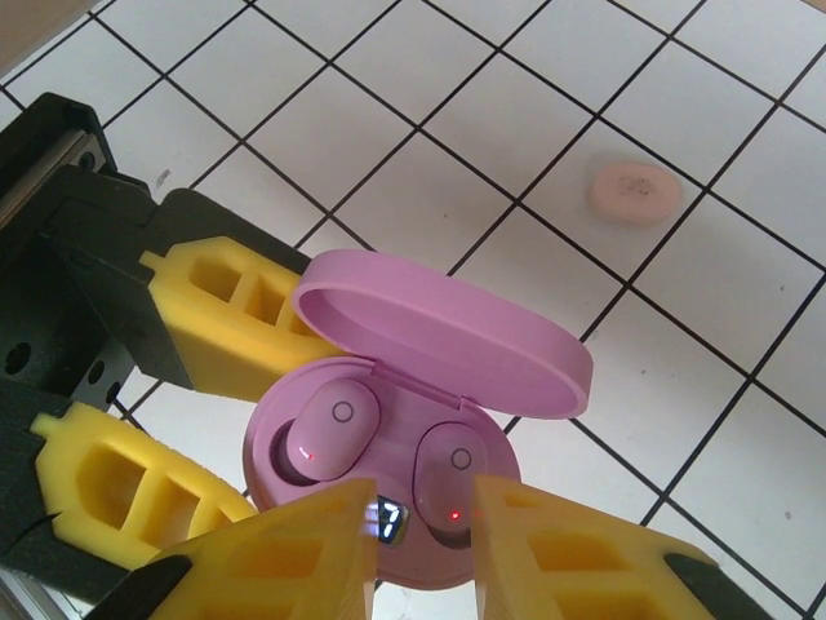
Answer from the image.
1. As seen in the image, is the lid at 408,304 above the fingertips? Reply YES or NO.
YES
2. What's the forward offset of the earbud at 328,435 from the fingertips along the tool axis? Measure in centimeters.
1.0 centimeters
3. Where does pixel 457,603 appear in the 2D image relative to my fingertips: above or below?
below
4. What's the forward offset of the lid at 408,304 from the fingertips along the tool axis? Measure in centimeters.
0.7 centimeters
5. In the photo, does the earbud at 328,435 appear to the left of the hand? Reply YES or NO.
YES
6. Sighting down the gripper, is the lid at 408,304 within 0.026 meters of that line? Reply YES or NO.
NO
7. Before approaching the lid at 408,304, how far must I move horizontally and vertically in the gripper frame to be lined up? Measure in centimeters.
left by 0.3 centimeters and up by 3.7 centimeters
